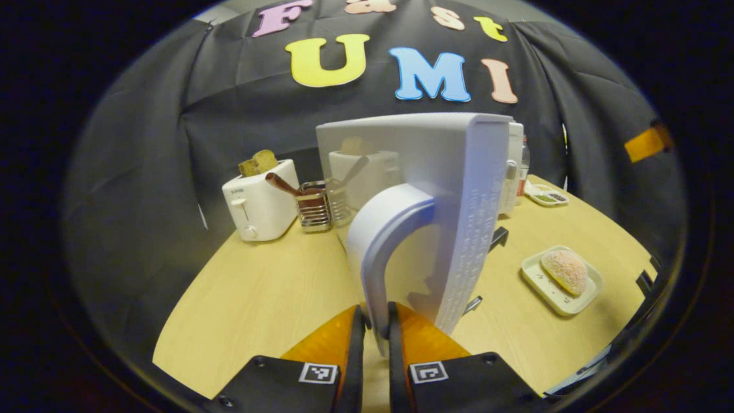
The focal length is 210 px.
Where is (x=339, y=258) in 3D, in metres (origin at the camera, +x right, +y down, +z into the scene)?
(-0.056, 0.118, 0.403)

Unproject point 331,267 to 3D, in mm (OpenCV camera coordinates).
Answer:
(-69, 132, 380)

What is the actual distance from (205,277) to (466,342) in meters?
0.537

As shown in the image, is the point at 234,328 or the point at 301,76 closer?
the point at 234,328

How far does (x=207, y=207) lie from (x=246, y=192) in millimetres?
608

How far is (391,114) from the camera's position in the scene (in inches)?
32.68

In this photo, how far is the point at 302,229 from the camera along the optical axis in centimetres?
52.3

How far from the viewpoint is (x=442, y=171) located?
83mm

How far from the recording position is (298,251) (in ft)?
1.430

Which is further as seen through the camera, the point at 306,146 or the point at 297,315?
the point at 306,146

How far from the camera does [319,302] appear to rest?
0.979ft

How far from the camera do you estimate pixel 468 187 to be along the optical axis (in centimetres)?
7.6

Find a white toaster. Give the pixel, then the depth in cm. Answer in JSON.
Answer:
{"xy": [259, 198], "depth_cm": 43.0}

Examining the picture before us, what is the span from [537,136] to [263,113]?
144.7 centimetres

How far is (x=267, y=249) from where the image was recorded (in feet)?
1.470

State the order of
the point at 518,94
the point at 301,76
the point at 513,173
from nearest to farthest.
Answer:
the point at 513,173 → the point at 301,76 → the point at 518,94

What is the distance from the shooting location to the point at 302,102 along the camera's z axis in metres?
0.735

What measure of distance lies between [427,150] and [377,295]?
0.082 meters

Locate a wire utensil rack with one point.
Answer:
[314, 205]
